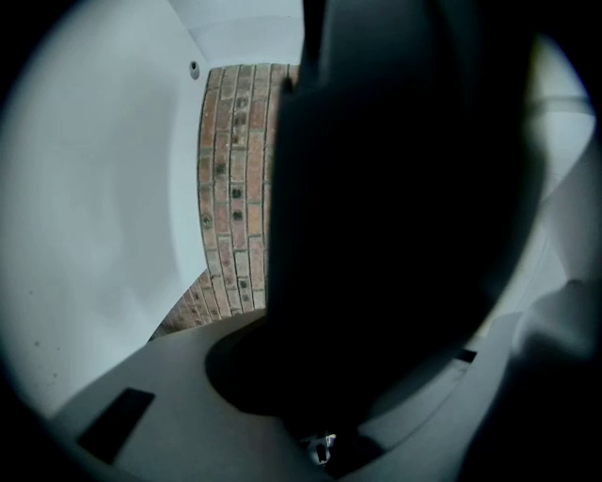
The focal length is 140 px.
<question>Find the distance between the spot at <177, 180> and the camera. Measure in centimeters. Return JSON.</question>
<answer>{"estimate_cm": 35.7}</answer>
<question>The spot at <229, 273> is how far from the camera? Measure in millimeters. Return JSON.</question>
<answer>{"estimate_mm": 652}</answer>
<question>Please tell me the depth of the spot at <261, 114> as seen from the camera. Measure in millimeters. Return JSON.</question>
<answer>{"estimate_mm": 428}</answer>
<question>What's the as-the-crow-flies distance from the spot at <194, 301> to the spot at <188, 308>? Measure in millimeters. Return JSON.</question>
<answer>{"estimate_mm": 88}</answer>
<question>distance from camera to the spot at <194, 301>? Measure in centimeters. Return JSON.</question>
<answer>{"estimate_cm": 67.3}</answer>
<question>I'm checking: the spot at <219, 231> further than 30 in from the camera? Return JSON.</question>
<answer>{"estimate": false}</answer>
